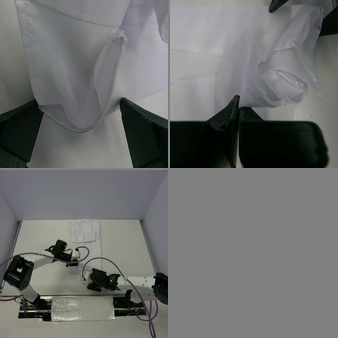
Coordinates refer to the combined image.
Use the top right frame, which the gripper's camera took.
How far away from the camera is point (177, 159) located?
28 millimetres

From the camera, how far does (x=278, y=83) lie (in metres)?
0.163

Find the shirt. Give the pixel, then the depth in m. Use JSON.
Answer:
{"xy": [274, 77], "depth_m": 0.164}

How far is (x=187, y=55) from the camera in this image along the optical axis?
21.8 centimetres

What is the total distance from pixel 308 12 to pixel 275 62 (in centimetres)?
9.6

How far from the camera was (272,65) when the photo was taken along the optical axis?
0.174 metres

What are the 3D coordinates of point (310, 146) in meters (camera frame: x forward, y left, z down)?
(0.031, -0.013, 0.014)

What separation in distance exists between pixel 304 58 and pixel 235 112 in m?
0.139

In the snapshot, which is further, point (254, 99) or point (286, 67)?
point (286, 67)

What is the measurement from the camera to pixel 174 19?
228mm

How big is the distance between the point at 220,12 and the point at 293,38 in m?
0.143

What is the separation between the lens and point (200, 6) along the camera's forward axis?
240 millimetres

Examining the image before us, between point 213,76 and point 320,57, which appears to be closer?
point 213,76

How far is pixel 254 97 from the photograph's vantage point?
0.119 metres

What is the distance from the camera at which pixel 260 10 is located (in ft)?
0.800

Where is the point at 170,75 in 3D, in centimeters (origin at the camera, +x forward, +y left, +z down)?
(20.8, 13.2, -1.4)

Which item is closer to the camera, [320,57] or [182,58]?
[182,58]

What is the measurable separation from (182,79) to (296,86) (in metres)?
0.169
